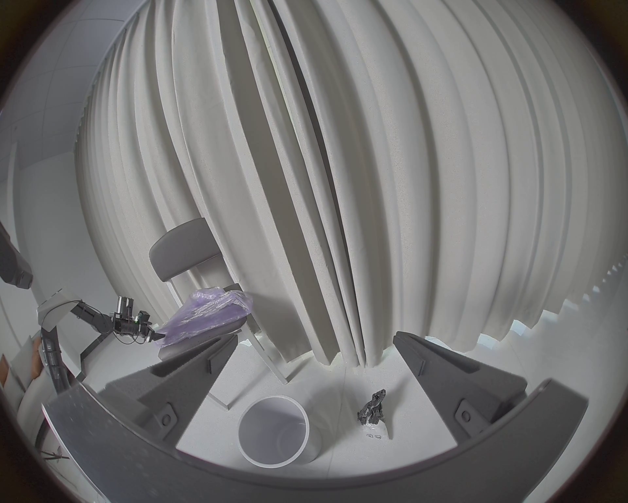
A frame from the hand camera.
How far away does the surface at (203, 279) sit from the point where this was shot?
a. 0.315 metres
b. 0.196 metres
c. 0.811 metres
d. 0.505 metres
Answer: c
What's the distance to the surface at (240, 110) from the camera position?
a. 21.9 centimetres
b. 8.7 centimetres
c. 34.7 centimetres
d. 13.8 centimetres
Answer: c
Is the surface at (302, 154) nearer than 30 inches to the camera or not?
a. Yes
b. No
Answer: a
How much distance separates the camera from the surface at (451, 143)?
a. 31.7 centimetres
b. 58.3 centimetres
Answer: a
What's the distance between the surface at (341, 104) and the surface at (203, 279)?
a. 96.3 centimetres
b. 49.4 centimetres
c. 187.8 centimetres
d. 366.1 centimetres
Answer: a
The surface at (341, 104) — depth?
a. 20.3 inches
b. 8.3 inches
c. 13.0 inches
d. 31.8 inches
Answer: c
